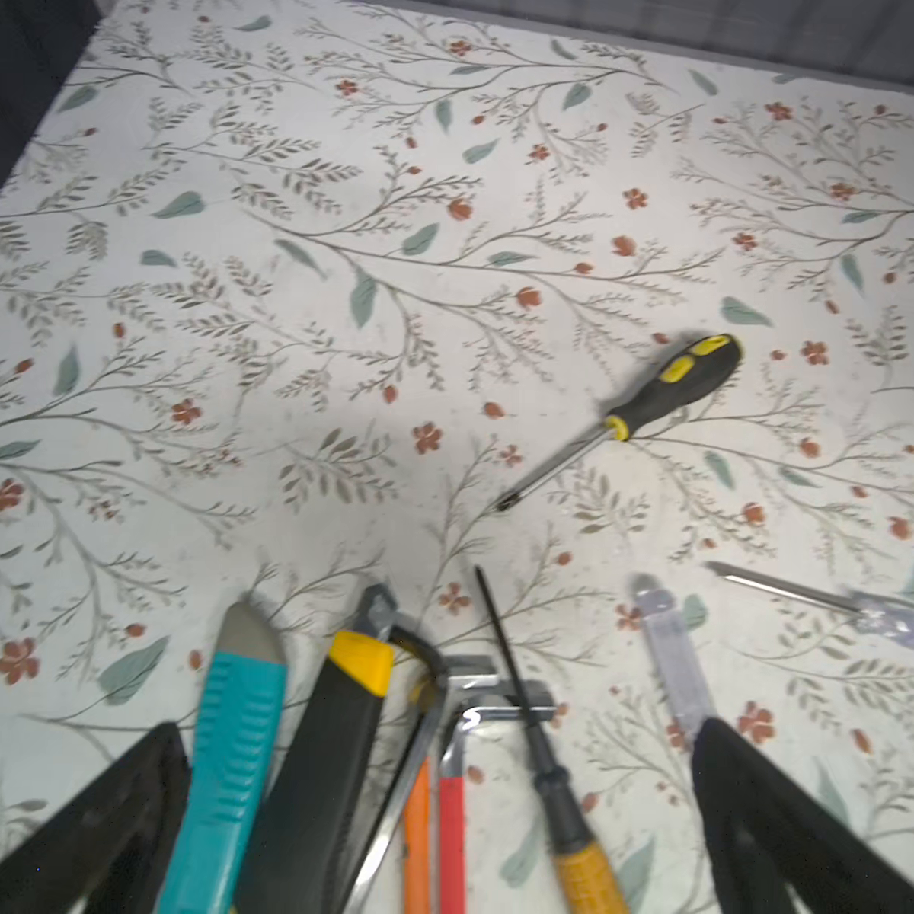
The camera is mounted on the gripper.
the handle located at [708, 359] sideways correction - right 14.6 cm
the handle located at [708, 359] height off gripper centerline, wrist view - up 0.9 cm
